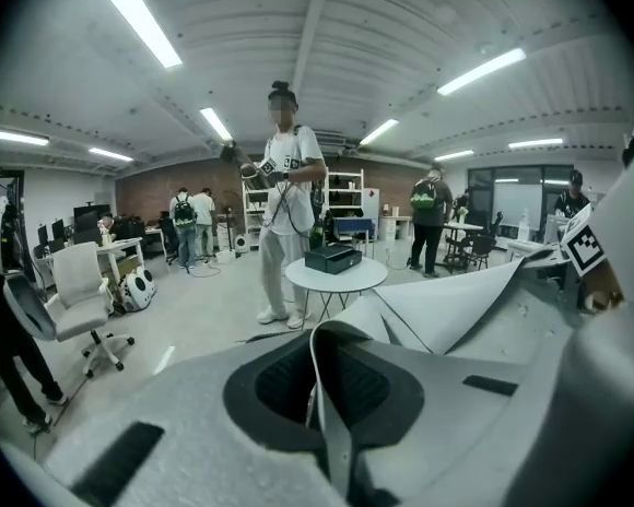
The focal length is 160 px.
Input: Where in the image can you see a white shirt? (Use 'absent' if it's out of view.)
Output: column 284, row 211
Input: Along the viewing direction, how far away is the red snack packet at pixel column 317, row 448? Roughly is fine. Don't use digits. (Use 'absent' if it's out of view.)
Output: absent
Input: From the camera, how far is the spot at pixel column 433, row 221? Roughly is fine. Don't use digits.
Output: One hundred ninety-five centimetres
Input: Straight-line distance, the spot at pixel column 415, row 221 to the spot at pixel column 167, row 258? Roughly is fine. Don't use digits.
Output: Four hundred ninety-eight centimetres
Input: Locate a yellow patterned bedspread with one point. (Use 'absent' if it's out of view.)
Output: absent
